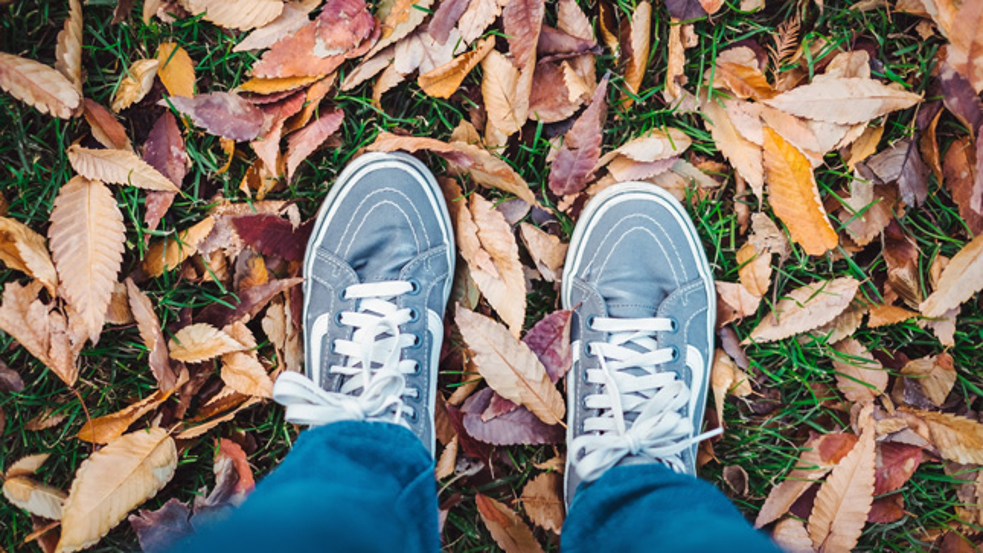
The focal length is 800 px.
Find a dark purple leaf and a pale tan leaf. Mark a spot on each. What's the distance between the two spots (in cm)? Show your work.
Dark purple leaf: pixel (579, 147), depth ≈ 60.1 cm
Pale tan leaf: pixel (87, 247), depth ≈ 58.2 cm
Gap across the image ≈ 36.6 cm
Depth gap = 60.1 - 58.2 = 1.9 cm
Total distance = sqrt(gap across the image^2 + depth gap^2) = sqrt(36.6^2 + 1.9^2) = 36.6 cm
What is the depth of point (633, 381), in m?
0.626
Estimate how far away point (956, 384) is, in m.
0.626
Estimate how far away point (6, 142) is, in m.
0.607
